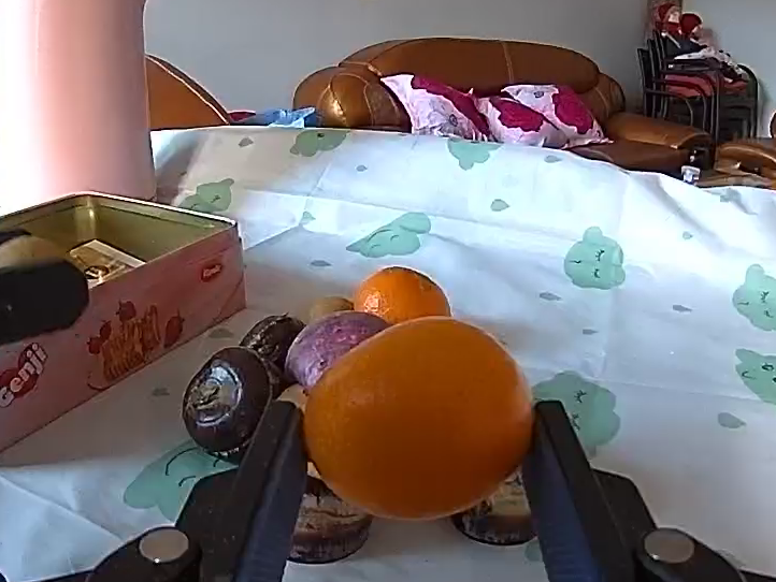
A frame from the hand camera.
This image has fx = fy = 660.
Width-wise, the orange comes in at 38 mm.
